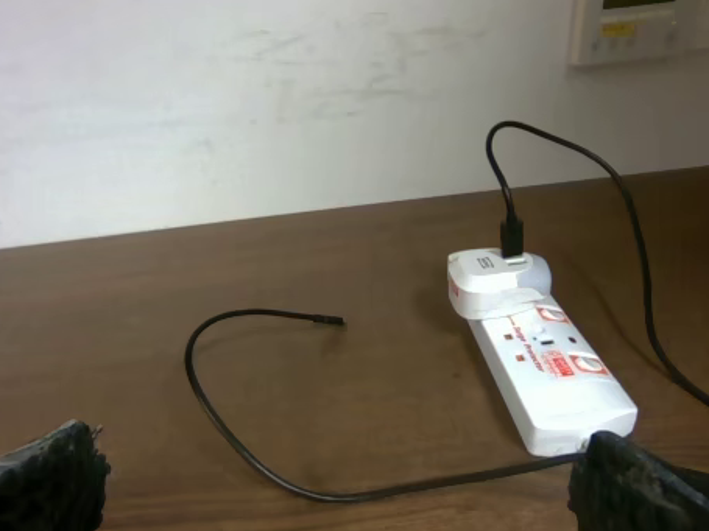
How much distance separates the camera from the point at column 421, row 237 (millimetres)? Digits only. 546
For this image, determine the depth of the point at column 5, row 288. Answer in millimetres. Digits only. 520
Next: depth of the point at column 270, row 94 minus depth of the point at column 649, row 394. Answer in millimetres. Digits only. 233
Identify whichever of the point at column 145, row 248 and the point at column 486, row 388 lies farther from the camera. point at column 145, row 248
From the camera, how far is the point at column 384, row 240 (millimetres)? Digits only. 546
